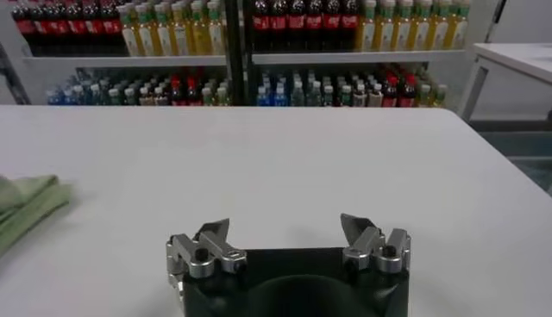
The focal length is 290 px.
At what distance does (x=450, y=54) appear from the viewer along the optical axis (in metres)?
1.148

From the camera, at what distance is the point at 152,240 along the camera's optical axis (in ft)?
0.908

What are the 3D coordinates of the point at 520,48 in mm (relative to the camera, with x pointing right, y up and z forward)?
(807, 379, 949)

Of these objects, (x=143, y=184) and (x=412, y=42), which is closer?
(x=143, y=184)

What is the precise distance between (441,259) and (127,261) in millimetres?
281

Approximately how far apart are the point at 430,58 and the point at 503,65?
31.2cm

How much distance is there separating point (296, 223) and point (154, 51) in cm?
118.2

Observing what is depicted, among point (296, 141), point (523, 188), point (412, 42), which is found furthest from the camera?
point (412, 42)

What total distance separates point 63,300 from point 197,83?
1184 mm

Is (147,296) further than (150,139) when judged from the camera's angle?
No

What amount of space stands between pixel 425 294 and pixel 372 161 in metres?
0.194

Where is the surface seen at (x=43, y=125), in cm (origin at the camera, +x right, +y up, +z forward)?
(-41.5, 6.5, 49.9)

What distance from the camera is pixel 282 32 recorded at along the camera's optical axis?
116.2cm

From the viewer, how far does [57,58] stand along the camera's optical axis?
1.202 metres

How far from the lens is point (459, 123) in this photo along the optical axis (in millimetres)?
475

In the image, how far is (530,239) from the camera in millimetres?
269

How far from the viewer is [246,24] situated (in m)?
1.123

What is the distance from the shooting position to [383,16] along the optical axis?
43.89 inches

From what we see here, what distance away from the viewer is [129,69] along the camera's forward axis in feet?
4.823

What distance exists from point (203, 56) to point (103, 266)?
3.556 ft

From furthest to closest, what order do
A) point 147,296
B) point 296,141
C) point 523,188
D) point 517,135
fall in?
1. point 517,135
2. point 296,141
3. point 523,188
4. point 147,296

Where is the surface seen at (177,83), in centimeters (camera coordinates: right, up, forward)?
(-45.8, 35.5, 128.0)

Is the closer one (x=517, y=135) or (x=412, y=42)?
(x=412, y=42)
